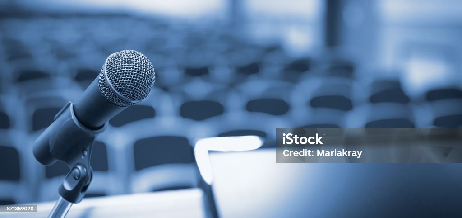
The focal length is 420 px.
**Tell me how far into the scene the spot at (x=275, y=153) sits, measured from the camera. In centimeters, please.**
47.1 centimeters

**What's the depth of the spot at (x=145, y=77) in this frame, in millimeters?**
383 millimeters

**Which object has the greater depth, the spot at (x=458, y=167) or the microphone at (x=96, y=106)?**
the spot at (x=458, y=167)

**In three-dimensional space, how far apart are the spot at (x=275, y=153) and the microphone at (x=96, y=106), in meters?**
0.204 meters

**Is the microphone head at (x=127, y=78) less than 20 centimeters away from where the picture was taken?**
no

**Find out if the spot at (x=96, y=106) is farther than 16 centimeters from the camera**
yes

